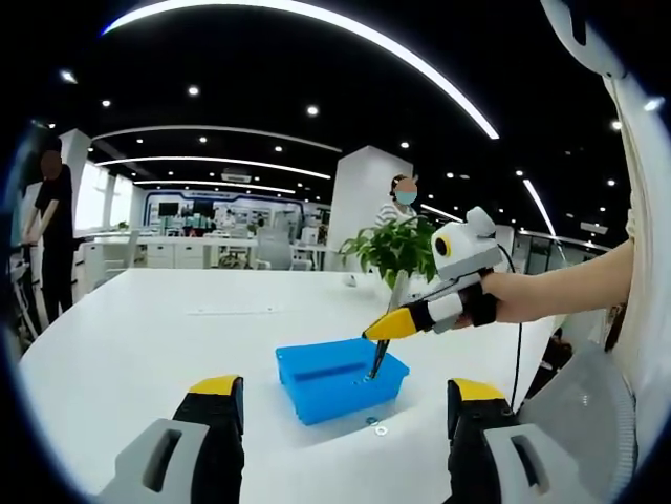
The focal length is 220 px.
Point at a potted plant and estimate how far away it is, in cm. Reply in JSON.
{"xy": [392, 247], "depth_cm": 72.8}
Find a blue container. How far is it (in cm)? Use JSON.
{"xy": [325, 378], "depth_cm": 32.5}
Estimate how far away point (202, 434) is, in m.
0.048
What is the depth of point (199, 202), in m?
4.155
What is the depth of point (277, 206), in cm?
475.3
